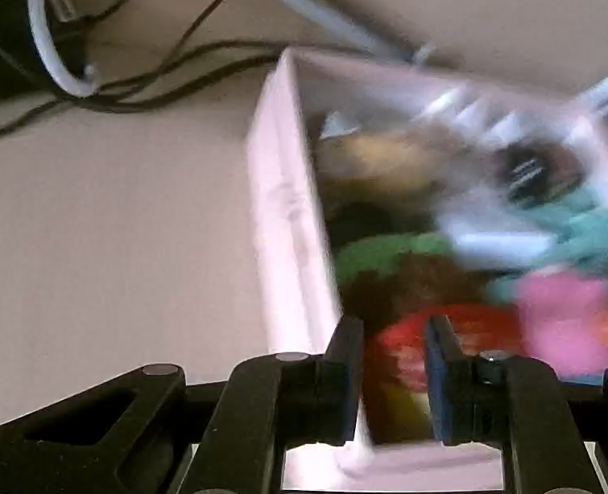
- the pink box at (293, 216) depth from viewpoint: 23.9 cm.
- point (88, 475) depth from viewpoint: 6.8 cm.
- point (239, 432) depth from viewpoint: 7.9 cm.
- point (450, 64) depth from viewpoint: 39.0 cm.
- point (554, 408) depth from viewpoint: 8.1 cm.
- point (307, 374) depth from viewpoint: 10.3 cm.
